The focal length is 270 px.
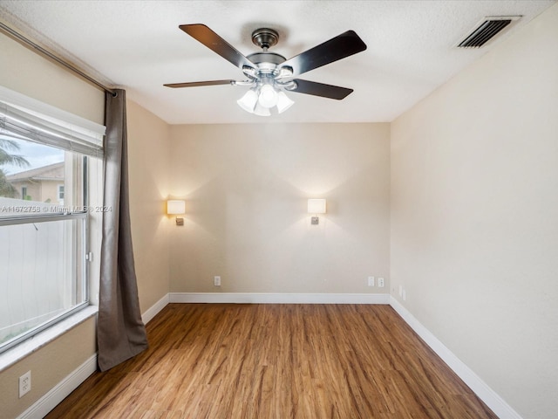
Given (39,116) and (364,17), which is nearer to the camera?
(364,17)

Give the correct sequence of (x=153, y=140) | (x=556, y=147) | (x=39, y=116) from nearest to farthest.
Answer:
(x=556, y=147) → (x=39, y=116) → (x=153, y=140)

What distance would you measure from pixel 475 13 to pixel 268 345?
296cm

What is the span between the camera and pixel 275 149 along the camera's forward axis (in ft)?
12.0

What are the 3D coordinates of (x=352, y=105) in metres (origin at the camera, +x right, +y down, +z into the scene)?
(0.82, -1.15, 2.95)

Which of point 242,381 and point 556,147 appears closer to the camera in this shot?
point 556,147

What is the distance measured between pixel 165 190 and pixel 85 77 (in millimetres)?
1666

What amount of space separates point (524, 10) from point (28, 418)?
3.78 metres

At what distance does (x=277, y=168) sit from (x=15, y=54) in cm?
263

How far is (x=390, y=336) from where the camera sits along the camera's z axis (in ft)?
9.23

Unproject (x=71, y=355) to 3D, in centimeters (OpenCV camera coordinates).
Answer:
(-157, 110, 202)

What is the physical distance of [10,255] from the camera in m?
1.71

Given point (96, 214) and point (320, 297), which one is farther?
point (320, 297)

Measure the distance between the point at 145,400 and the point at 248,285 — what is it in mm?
1893

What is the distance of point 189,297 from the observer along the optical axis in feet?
12.2

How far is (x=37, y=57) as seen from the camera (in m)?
1.76

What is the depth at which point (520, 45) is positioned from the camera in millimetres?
1633

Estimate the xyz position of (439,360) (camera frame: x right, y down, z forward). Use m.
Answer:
(1.44, 1.35, 2.39)

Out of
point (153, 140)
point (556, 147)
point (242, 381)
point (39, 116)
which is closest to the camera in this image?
point (556, 147)

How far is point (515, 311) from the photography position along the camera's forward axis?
65.7 inches

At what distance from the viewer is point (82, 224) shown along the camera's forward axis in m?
2.30

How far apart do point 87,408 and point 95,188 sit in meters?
1.66

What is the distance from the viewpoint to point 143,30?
64.7 inches
